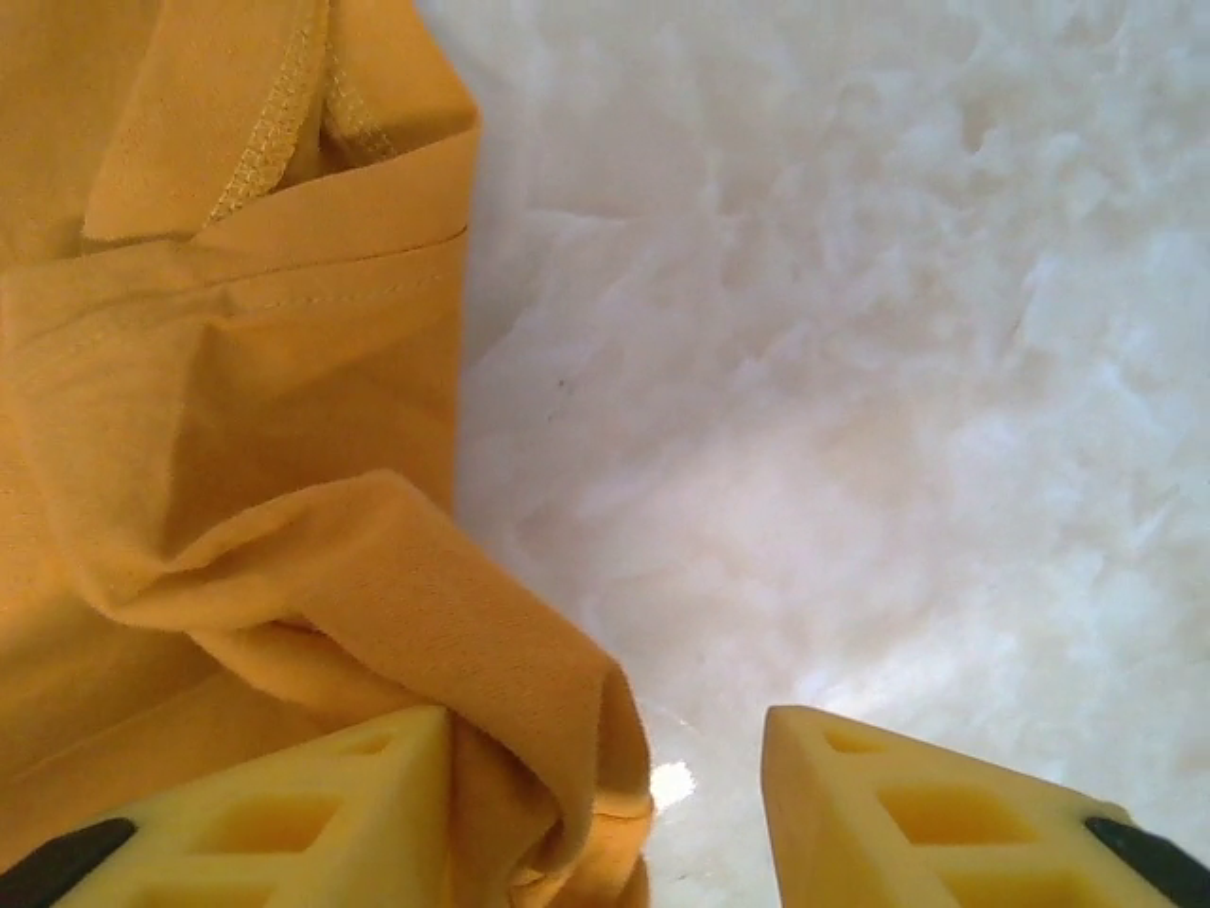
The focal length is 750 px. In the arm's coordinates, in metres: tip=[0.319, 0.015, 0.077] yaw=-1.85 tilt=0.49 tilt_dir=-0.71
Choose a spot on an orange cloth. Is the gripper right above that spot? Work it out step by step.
Orange cloth: at (241, 576)
Going straight down, the gripper lands at: (609, 741)
Error right in the picture ≈ -0.048 m
Error up in the picture ≈ 0.019 m
Picture right, in the arm's axes = (cos(yaw), sin(yaw)) = (cos(-1.85), sin(-1.85)) = (-0.276, -0.961)
Picture up, in the arm's axes = (-sin(yaw), cos(yaw)) = (0.961, -0.276)
Move = error right * picture right + error up * picture up = -0.048 * (-0.276, -0.961) + 0.019 * (0.961, -0.276) = (0.032, 0.041) m
Goal = tip + move = (0.319, 0.015) + (0.032, 0.041) = (0.351, 0.056) m
Length of the move = sqrt(0.032^2 + 0.041^2) = 0.052 m
Lined up (within 0.02 m)? 0.052 >= 0.02, so no
